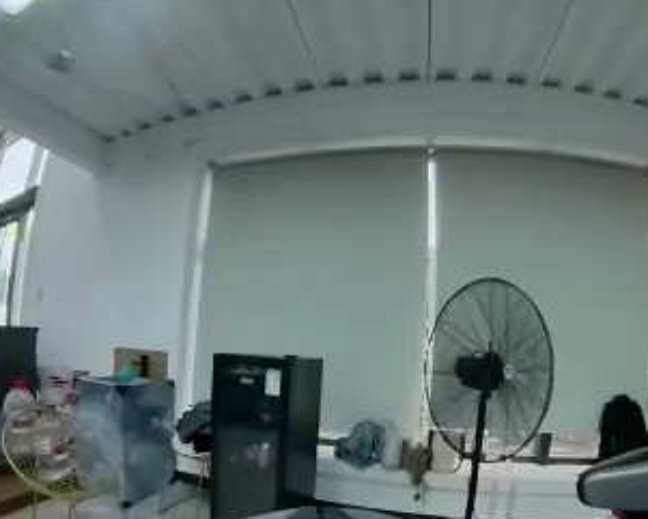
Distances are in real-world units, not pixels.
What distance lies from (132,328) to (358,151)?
232.4cm

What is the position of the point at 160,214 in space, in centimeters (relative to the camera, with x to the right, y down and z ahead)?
(-138.0, -43.3, 267.4)

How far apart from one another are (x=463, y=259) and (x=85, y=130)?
347.5cm

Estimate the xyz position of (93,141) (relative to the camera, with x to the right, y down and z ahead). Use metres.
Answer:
(-2.191, -1.268, 2.838)

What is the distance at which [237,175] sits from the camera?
2814mm

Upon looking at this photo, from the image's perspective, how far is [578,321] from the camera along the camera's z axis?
6.209ft

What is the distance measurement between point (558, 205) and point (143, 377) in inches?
131.25

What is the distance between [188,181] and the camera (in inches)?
105.67

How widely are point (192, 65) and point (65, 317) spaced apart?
257.5cm

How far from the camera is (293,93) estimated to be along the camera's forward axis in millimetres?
2528

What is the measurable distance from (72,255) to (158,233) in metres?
1.207

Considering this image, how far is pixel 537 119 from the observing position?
209.3 cm

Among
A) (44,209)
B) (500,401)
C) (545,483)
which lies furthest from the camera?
(44,209)

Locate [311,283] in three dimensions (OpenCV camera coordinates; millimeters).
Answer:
(-94, 169, 2393)

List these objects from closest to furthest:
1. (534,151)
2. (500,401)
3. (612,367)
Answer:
(500,401)
(612,367)
(534,151)

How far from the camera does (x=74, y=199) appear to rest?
308.8 cm

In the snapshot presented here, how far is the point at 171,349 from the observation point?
2.308 metres

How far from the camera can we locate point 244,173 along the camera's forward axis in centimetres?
280.3

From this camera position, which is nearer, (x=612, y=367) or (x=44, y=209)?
(x=612, y=367)

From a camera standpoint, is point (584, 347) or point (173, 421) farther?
point (173, 421)

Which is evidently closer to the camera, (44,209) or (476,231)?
(476,231)

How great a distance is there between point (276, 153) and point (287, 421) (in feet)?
7.180

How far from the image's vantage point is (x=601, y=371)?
176.4 centimetres
